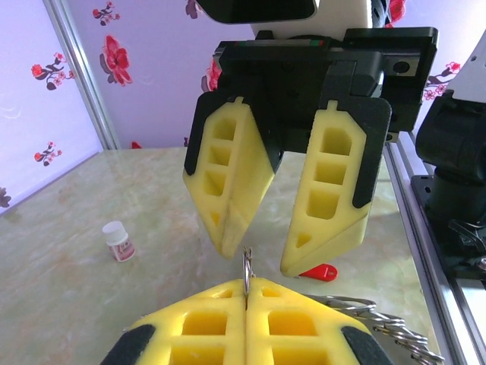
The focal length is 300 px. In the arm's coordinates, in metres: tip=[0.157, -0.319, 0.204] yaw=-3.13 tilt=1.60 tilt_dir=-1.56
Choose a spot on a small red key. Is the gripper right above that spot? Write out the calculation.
Small red key: pixel (324, 273)
Going straight down, the gripper lands: below the image
Offset right in the image ~ 0.056 m
Offset up in the image ~ 0.175 m
Image right, in the arm's axes = (cos(yaw), sin(yaw)) = (cos(-3.13), sin(-3.13)) = (-1.000, -0.012)
Image up, in the arm's axes = (-sin(yaw), cos(yaw)) = (0.012, -1.000)
Move = offset right * image right + offset up * image up = 0.056 * (-1.000, -0.012) + 0.175 * (0.012, -1.000) = (-0.054, -0.176) m
Goal = tip + move = (0.157, -0.319) + (-0.054, -0.176) = (0.103, -0.495) m
Distance to move = sqrt((-0.054)**2 + (-0.176)**2) = 0.184 m
Lined up (within 0.02 m)? 0.184 >= 0.02, so no
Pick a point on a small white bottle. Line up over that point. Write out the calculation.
Small white bottle: pixel (122, 249)
Going straight down, the gripper lands: below the image
Offset right in the image ~ -0.196 m
Offset up in the image ~ 0.235 m
Image right, in the arm's axes = (cos(yaw), sin(yaw)) = (cos(-3.13), sin(-3.13)) = (-1.000, -0.012)
Image up, in the arm's axes = (-sin(yaw), cos(yaw)) = (0.012, -1.000)
Move = offset right * image right + offset up * image up = -0.196 * (-1.000, -0.012) + 0.235 * (0.012, -1.000) = (0.199, -0.233) m
Goal = tip + move = (0.157, -0.319) + (0.199, -0.233) = (0.356, -0.552) m
Distance to move = sqrt(0.199**2 + (-0.233)**2) = 0.306 m
Lined up to begin with (within 0.02 m)? 0.306 >= 0.02, so no
